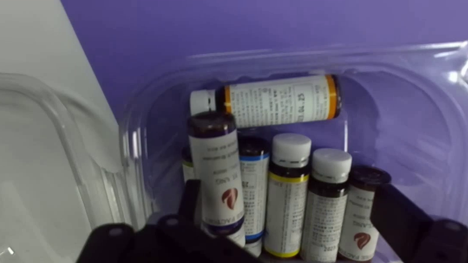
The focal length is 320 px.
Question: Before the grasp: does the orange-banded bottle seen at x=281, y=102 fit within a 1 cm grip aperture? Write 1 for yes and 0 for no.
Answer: 0

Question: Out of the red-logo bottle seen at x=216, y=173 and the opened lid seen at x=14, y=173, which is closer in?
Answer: The red-logo bottle

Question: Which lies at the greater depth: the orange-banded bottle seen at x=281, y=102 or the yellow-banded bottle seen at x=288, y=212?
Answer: The yellow-banded bottle

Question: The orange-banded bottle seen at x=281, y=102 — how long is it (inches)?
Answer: Around 3.0 in

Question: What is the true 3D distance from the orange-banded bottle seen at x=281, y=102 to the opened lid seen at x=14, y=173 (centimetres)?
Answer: Around 18.2 cm

